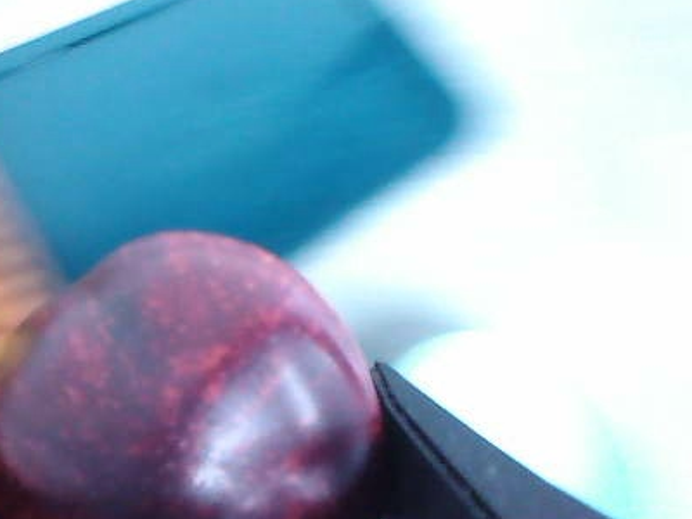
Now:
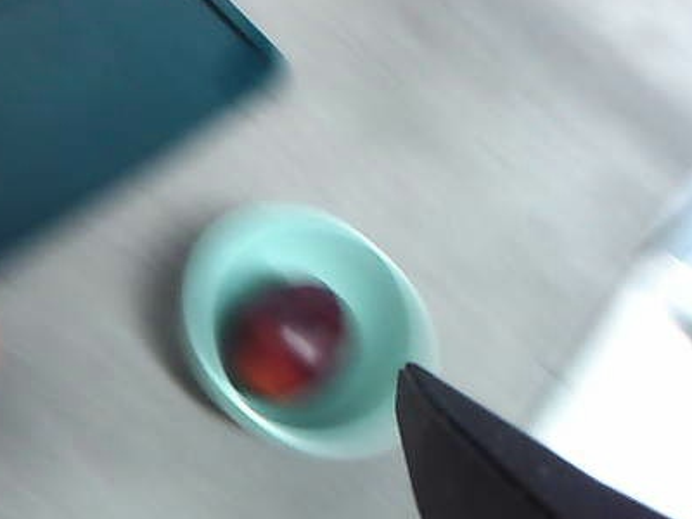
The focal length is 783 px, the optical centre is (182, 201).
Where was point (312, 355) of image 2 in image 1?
out of view
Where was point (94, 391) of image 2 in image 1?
out of view
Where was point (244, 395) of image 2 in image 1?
out of view
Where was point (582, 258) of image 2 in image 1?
out of view
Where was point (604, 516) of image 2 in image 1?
on the gripper
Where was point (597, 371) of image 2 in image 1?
out of view
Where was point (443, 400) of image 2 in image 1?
on the gripper
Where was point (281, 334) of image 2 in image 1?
hidden
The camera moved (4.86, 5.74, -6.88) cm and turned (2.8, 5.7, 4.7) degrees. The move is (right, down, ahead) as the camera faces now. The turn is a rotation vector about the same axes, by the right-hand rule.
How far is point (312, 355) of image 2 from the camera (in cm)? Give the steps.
Same point in image 1: out of view, so can't triangulate
Depth ≈ 37.4 cm
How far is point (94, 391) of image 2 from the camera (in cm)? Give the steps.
Same point in image 1: out of view, so can't triangulate
Depth ≈ 38.5 cm
